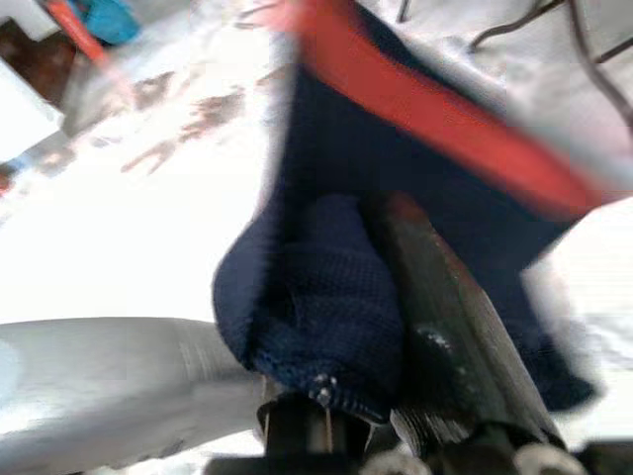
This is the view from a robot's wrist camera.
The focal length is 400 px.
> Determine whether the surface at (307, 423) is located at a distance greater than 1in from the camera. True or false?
True
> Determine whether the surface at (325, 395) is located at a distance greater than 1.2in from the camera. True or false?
True
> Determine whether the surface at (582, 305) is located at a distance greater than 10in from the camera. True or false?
True
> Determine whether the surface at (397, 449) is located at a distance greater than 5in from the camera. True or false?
False
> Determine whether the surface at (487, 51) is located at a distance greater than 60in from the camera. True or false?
False
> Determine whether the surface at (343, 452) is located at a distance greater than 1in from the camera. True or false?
True
